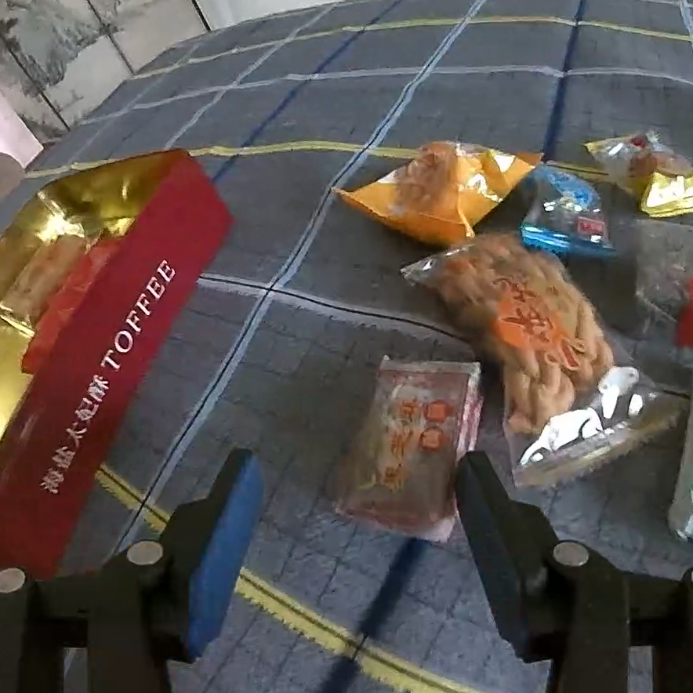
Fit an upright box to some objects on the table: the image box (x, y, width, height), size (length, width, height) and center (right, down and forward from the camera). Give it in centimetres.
1. twisted dough snack bag: [403, 234, 211, 200], [7.4, 4.4, 2.2], [5.6, -0.9, 15.4] cm
2. blue white cracker packet: [521, 165, 94, 92], [3.8, 3.6, 2.3], [8.4, -5.0, 17.1] cm

